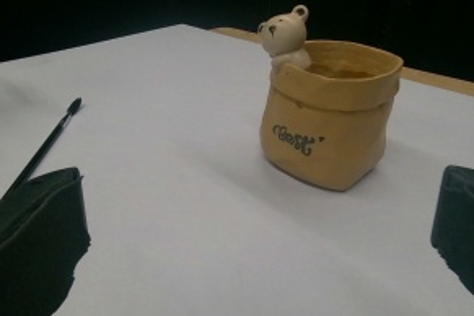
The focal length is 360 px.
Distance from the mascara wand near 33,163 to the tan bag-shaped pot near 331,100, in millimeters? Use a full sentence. As the crow flies, the tan bag-shaped pot near 331,100 to the mascara wand near 33,163 is 221 mm.
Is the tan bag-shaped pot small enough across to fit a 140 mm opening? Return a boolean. true
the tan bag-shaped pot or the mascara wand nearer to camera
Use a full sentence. Of the tan bag-shaped pot and the mascara wand, the shallower in depth is the tan bag-shaped pot.
